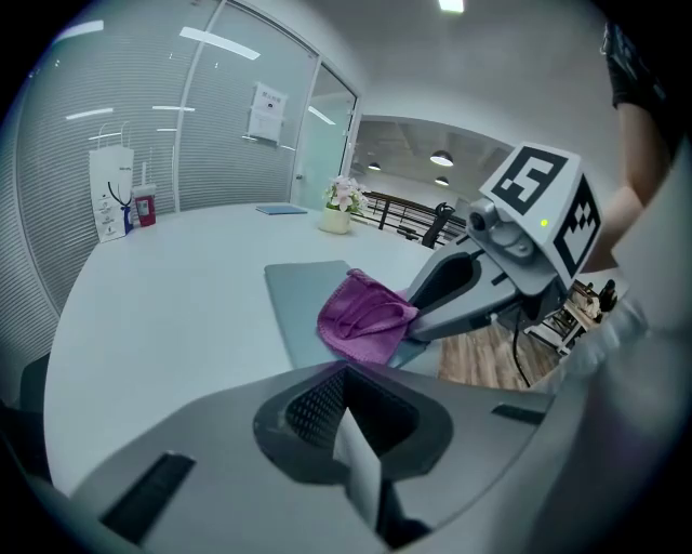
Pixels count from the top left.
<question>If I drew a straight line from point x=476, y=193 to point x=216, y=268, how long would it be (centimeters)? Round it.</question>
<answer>549</answer>
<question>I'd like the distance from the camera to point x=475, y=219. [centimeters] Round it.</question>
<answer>12</answer>
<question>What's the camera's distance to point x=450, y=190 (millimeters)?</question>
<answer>3935</answer>
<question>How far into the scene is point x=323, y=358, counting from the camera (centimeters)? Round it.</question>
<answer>14</answer>
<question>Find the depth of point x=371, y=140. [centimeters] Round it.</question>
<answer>384</answer>
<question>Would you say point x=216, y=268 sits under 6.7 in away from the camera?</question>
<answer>No</answer>
